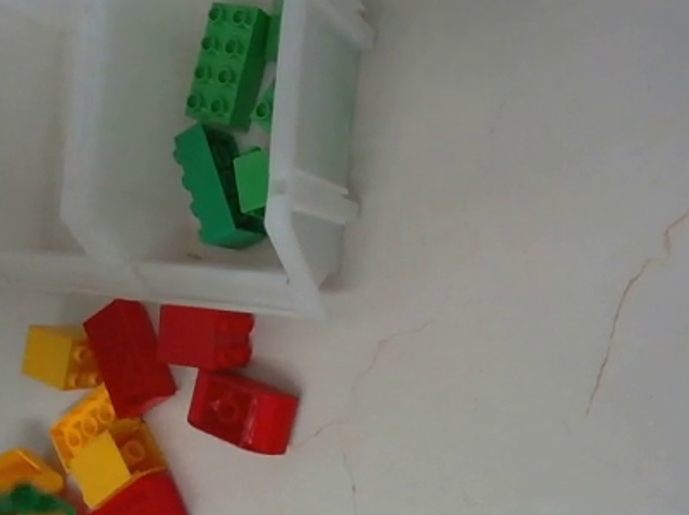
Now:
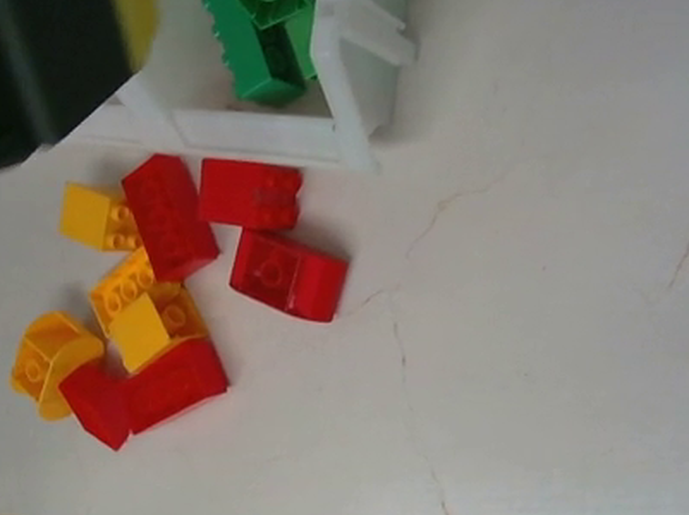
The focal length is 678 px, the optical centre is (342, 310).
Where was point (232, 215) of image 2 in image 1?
[189, 357]
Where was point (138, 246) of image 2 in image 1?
[98, 384]
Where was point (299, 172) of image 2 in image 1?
[251, 317]
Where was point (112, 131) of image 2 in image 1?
[75, 279]
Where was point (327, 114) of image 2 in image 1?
[279, 268]
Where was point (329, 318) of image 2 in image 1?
[281, 450]
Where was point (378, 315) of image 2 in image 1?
[328, 445]
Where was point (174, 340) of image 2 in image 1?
[134, 475]
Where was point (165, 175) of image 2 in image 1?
[126, 319]
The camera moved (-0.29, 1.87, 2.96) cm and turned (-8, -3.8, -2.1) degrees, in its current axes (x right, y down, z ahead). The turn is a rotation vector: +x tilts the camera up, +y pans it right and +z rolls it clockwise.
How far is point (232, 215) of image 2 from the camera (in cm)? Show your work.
In image 1: (189, 357)
Lens distortion: small
Without the rotation = (189, 357) rotated by (8, 3.8, 2.1) degrees = (236, 257)
Parallax in y = 257 - 215 = 42 px
Pixels from centre = 257 - 310 = -53 px
Depth = (focal length · move down - pixels from centre · move ahead) / parallax = (678 · 1.87 - (-53) · 2.96) / 42 = (1267.86 - (-156.88)) / 42 = 1424.74 / 42 = 33.9 cm
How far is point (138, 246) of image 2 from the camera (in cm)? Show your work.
In image 1: (98, 384)
Lens distortion: small
Without the rotation = (98, 384) rotated by (8, 3.8, 2.1) degrees = (148, 281)
Parallax in y = 281 - 246 = 35 px
Pixels from centre = 281 - 310 = -29 px
Depth = (focal length · move down - pixels from centre · move ahead) / parallax = (678 · 1.87 - (-29) · 2.96) / 35 = (1267.86 - (-85.84)) / 35 = 1353.7 / 35 = 38.7 cm
